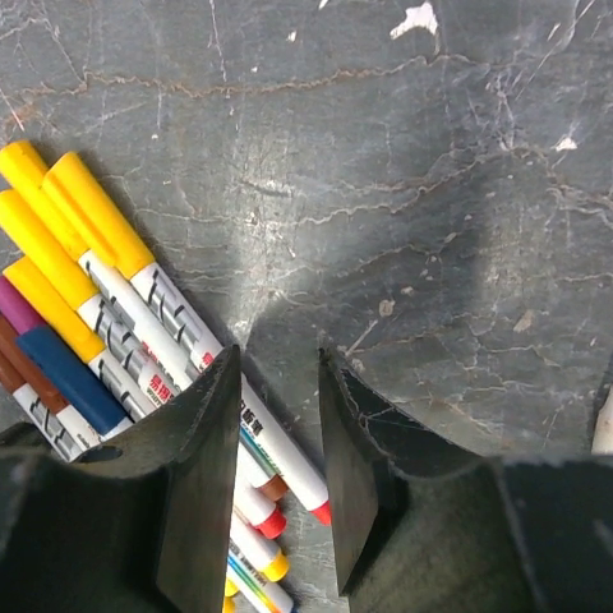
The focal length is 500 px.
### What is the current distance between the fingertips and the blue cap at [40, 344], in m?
Around 0.080 m

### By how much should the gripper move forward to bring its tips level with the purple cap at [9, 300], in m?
Around 0.026 m

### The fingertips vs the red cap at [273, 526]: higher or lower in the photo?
Higher

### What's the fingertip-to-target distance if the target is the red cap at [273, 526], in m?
Around 0.061 m

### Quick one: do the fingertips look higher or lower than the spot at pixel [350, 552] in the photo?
Higher

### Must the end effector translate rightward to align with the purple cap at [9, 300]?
No

